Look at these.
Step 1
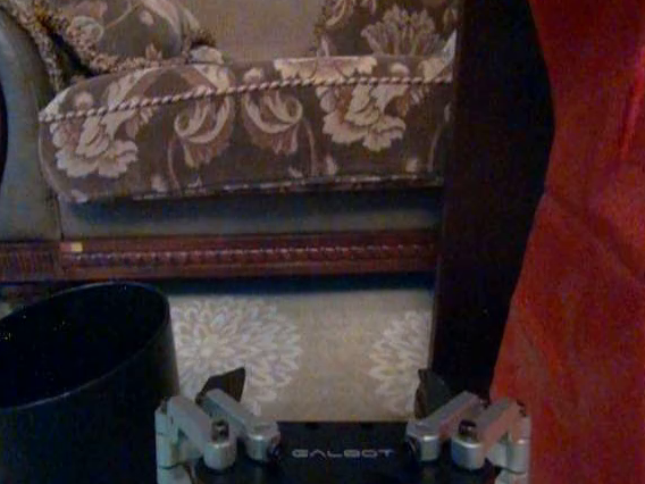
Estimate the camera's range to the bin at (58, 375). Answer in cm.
Roughly 49.9 cm.
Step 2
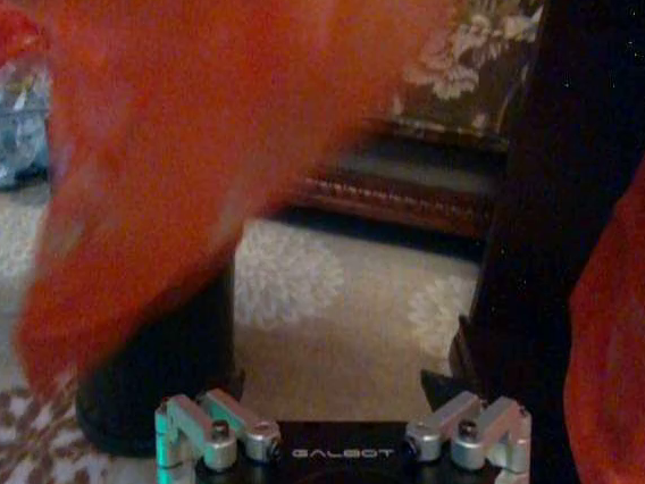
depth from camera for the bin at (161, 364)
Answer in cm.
Roughly 43.8 cm.
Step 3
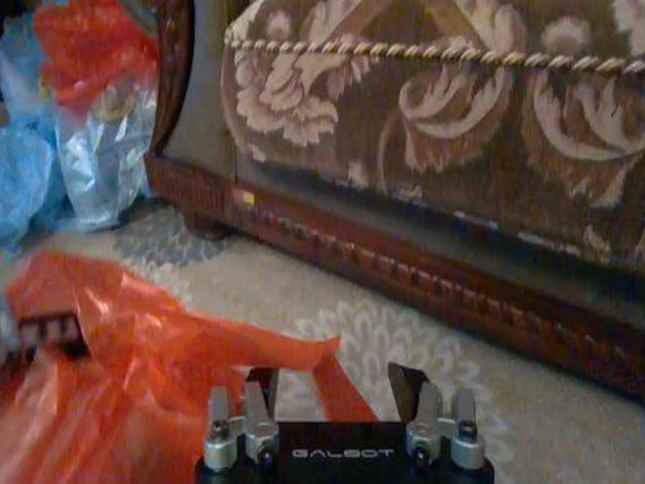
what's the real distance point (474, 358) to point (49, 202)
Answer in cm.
Roughly 101.8 cm.
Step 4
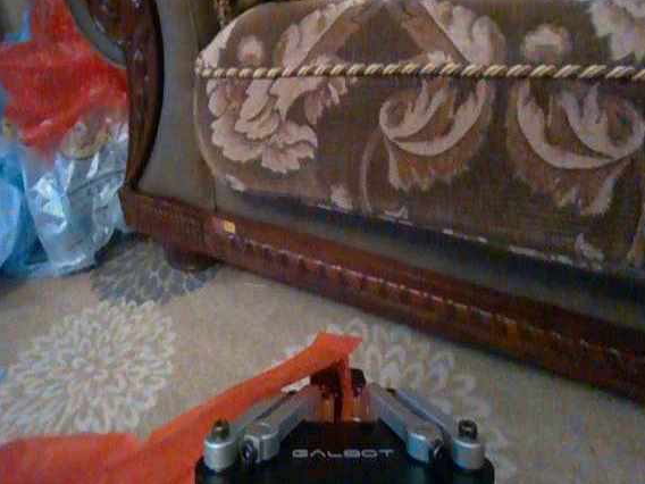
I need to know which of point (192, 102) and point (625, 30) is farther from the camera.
Point (192, 102).
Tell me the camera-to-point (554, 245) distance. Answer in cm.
Roughly 45.5 cm.
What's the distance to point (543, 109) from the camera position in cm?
Roughly 42.7 cm.
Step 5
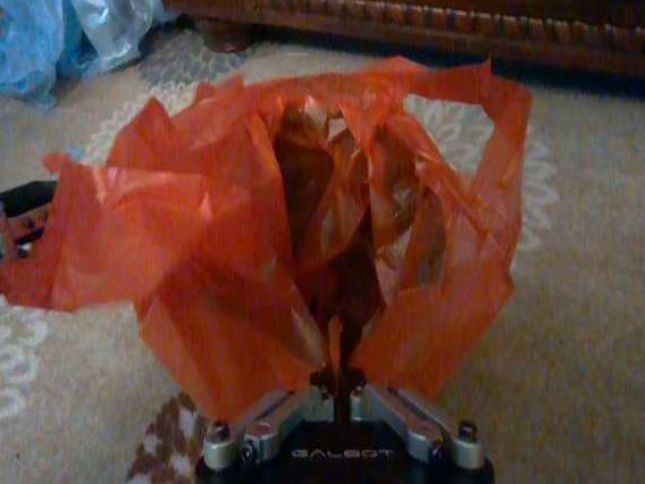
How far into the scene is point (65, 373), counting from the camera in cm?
Roughly 52.1 cm.
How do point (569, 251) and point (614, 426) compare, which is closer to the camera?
Point (614, 426).
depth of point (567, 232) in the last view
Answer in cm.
Roughly 57.3 cm.
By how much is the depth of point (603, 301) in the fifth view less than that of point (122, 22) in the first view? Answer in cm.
40.1 cm.
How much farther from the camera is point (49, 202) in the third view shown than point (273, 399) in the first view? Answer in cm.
15.6 cm.
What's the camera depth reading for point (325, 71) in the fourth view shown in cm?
Roughly 50.8 cm.
